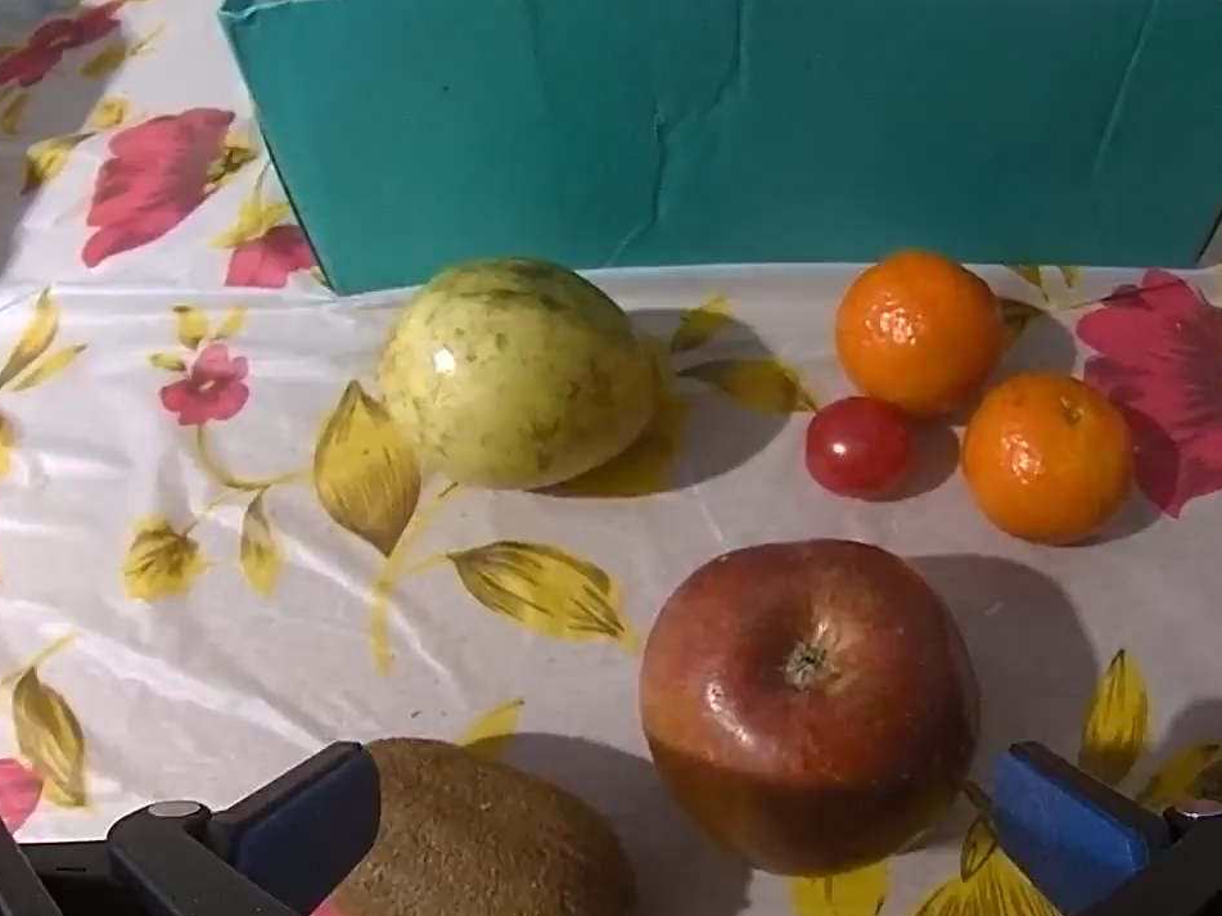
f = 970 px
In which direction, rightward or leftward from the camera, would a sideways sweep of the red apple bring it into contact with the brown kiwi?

Leftward

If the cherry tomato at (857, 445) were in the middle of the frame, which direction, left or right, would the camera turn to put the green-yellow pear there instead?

Left

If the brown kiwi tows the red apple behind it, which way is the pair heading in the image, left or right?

Left

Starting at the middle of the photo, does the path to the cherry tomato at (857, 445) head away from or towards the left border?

Away from

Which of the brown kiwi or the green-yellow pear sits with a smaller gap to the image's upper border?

The green-yellow pear

